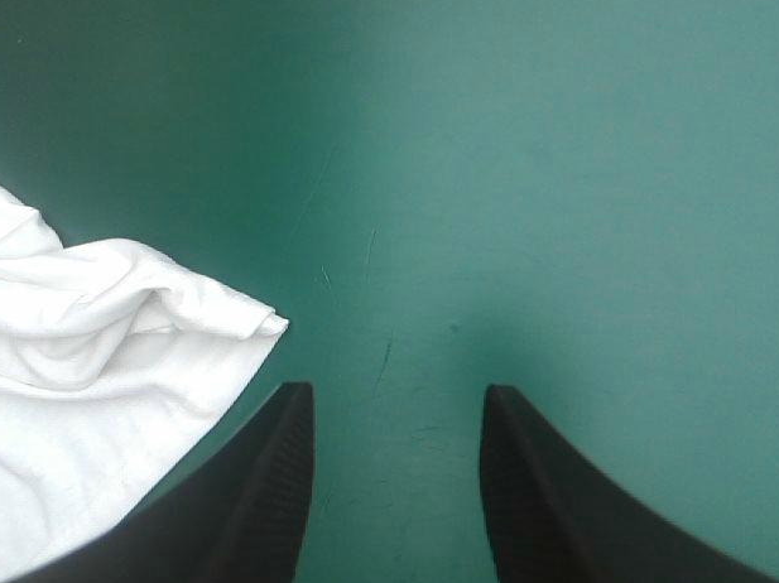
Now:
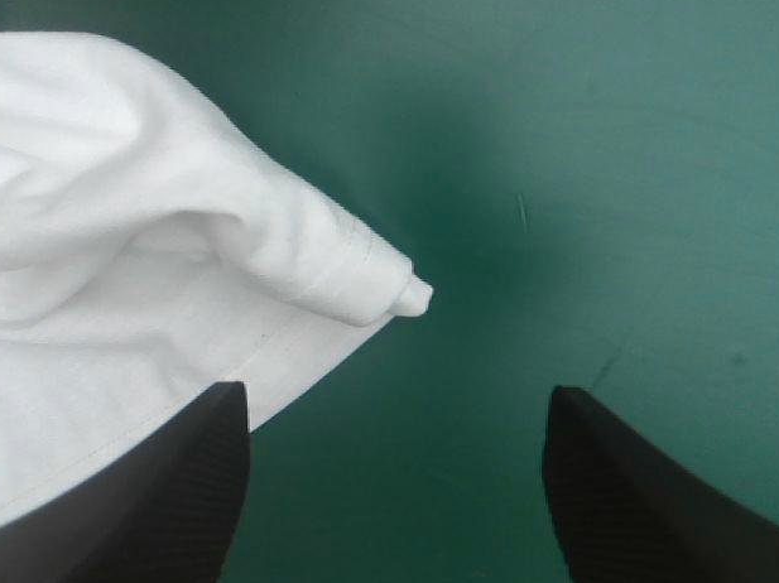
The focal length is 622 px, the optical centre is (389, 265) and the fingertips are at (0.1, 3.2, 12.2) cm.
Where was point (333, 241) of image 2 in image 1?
[223, 299]
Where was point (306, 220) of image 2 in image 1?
[206, 290]
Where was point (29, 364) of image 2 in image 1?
[89, 412]
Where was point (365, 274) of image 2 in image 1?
[243, 313]
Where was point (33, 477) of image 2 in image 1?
[96, 488]
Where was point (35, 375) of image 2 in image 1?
[92, 419]
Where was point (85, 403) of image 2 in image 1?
[120, 431]
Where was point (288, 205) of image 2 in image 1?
[196, 284]
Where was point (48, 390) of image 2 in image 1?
[100, 427]
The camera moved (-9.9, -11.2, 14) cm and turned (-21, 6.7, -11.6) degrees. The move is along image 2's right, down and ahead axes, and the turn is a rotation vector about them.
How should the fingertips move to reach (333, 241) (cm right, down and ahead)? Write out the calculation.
In image 1: (223, 299)
Lens distortion: small
With the camera's turn undone = (223, 299) rotated by (21, -6.7, 11.6) degrees = (150, 15)
Disparity in y = 15 − 241 = -226 px
Pixels from centre = 15 − 265 = -250 px
Depth = (focal length × move down − pixels from centre × move ahead) ÷ disparity = (622 × (-11.2) − (-250) × 14) ÷ (-226) = (-6966.4 − (-3500)) ÷ (-226) = -3466.4 ÷ (-226) = 15.3 cm
Right of the camera = (x − centre x) × depth ÷ focal length = (333 − 389) × 15.3 ÷ 622 = -1.4 cm
Down from the camera = (y − centre y) × depth ÷ focal length = (241 − 265) × 15.3 ÷ 622 = -0.6 cm
Offset = (right, down, depth) − fingertips = (-1.4, -0.6, 15.3) − (0.1, 3.2, 12.2) = (-1.5, -3.8, 3.1) cm
Is that point where the fingertips would close? no
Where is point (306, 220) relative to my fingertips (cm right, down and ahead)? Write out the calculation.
In image 1: (206, 290)
Lens distortion: small
With the camera's turn undone = (206, 290) rotated by (21, -6.7, 11.6) degrees = (131, 0)
Disparity in y = 0 − 220 = -220 px
Pixels from centre = 0 − 265 = -265 px
Depth = (focal length × move down − pixels from centre × move ahead) ÷ disparity = (622 × (-11.2) − (-265) × 14) ÷ (-220) = (-6966.4 − (-3710)) ÷ (-220) = -3256.4 ÷ (-220) = 14.8 cm
Right of the camera = (x − centre x) × depth ÷ focal length = (306 − 389) × 14.8 ÷ 622 = -2.0 cm
Down from the camera = (y − centre y) × depth ÷ focal length = (220 − 265) × 14.8 ÷ 622 = -1.1 cm
Offset = (right, down, depth) − fingertips = (-2.0, -1.1, 14.8) − (0.1, 3.2, 12.2) = (-2.1, -4.3, 2.6) cm
Is that point where the fingertips would close? no
